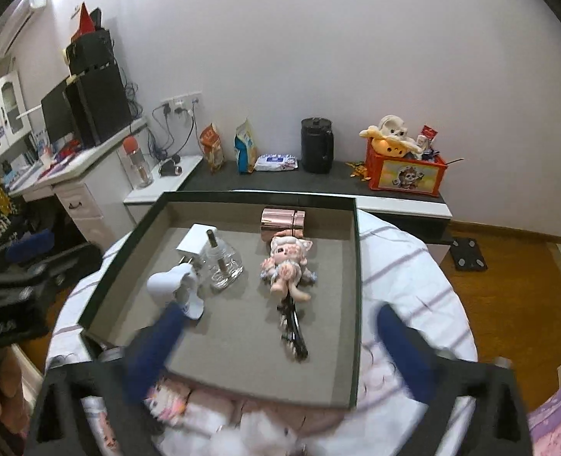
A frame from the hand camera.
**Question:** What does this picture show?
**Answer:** A grey tray with a dark rim holds a small doll and a few other small items on a table in a room, with blurry dark gripper parts in the foreground.

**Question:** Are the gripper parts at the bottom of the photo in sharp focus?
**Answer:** No, they're blurry.

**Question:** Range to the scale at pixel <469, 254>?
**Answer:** roughly 42.6 inches

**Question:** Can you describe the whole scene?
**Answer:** A table with a patterned white cloth holds a shallow grey tray containing a doll, a shiny copper-coloured cylinder, a clear glass bottle and some white items. Behind it, a dark counter against a plain wall holds snack bags, a black canister and a red and orange box of toys. A white desk with a dark screen and black boxes stands on the left, and a wooden floor shows on the right.

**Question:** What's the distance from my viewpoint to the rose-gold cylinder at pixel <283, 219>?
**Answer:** roughly 11.0 inches

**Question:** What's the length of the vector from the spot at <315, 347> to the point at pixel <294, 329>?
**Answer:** roughly 1.1 inches

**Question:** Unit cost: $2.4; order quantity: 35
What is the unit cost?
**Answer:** $2.4

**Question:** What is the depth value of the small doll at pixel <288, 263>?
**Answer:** roughly 8.4 inches

